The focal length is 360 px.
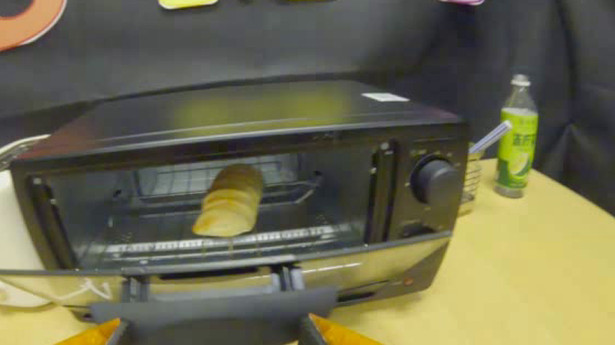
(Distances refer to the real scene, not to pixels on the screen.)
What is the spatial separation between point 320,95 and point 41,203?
0.850 feet

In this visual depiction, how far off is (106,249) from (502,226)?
1.547ft

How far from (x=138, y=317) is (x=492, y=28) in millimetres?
941

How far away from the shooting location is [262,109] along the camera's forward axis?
0.28 metres

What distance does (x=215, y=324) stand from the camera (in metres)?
0.14

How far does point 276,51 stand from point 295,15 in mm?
92

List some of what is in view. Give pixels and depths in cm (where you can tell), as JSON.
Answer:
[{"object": "wooden table", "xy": [563, 302]}, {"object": "toaster oven", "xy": [243, 196]}, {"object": "wire rack", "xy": [210, 235]}, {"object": "door handle", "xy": [213, 324], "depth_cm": 13.5}, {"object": "green bottle", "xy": [517, 142], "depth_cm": 47.8}, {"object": "control knob", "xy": [434, 180], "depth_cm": 23.6}]

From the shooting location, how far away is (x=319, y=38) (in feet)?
2.10

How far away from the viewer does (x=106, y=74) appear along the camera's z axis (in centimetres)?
55.3

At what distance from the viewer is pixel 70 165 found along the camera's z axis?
0.613 ft

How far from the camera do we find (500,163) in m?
0.51

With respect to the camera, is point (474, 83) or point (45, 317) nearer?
point (45, 317)

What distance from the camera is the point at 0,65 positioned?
48.2 cm

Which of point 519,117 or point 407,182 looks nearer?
point 407,182

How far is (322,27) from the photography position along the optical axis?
638 millimetres

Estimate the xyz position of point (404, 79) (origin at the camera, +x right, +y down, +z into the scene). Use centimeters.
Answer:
(20.6, -21.4, 70.1)

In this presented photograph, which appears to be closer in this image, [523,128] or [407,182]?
[407,182]

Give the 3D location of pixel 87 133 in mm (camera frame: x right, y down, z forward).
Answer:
(-161, -36, 232)
